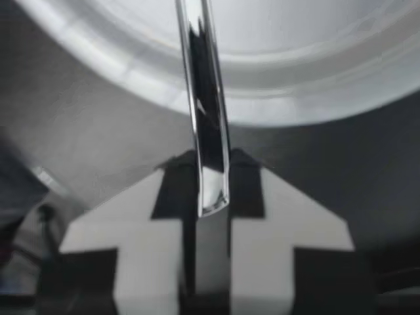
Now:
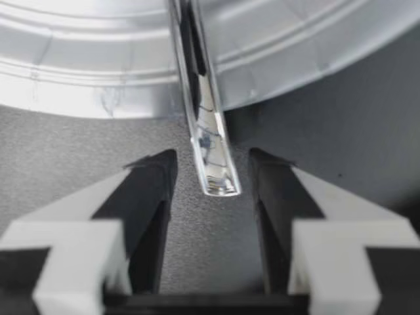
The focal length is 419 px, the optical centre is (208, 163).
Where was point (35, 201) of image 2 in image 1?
[83, 148]
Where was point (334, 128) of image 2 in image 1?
[301, 164]
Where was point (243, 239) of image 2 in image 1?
[218, 232]
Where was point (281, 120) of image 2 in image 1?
[266, 145]
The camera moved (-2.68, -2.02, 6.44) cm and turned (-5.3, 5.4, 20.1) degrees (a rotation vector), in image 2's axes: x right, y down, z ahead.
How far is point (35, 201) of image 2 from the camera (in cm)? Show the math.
Match in image 1: (83, 148)
Lens distortion: small
With the camera's turn undone = (83, 148) rotated by (5.3, -5.4, -20.1) degrees = (35, 161)
Parallax in y = 161 - 201 = -40 px
Pixels from centre = 161 - 163 = -2 px
Depth = (focal length · move down - pixels from centre · move ahead) / parallax = (419 · (-2.02) - (-2) · 6.44) / (-40) = (-846.38 - (-12.88)) / (-40) = -833.5 / (-40) = 20.8 cm
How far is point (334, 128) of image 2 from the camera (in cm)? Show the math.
Match in image 1: (301, 164)
Lens distortion: small
With the camera's turn undone = (301, 164) rotated by (5.3, -5.4, -20.1) degrees = (250, 101)
Parallax in x = 250 - 334 = -84 px
Pixels from centre = 250 - 208 = 42 px
Depth = (focal length · move right - pixels from centre · move ahead) / parallax = (419 · (-2.68) - 42 · 6.44) / (-84) = (-1122.92 - 270.48) / (-84) = -1393.4 / (-84) = 16.6 cm
